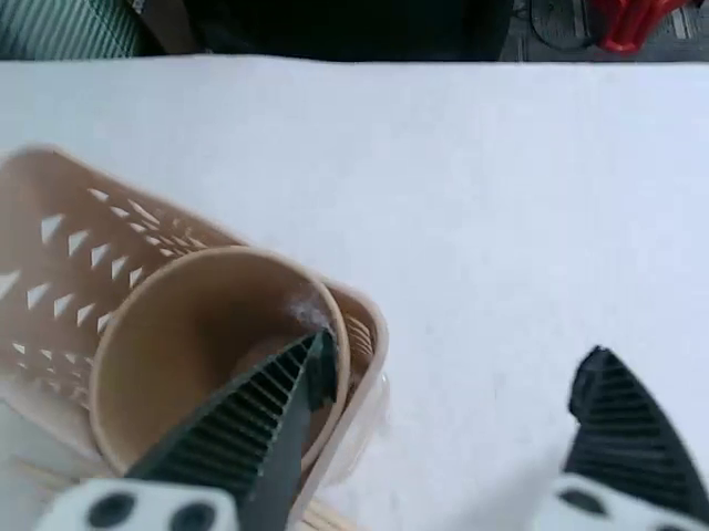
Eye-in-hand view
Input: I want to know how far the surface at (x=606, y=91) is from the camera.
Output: 34.0 centimetres, roughly.
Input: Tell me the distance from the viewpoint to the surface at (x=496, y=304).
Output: 30.2 centimetres from the camera.
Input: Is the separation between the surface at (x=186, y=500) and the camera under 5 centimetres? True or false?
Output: False
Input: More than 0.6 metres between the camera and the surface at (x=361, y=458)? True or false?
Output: False
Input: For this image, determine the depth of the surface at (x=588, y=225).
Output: I'd say 31.2 centimetres.
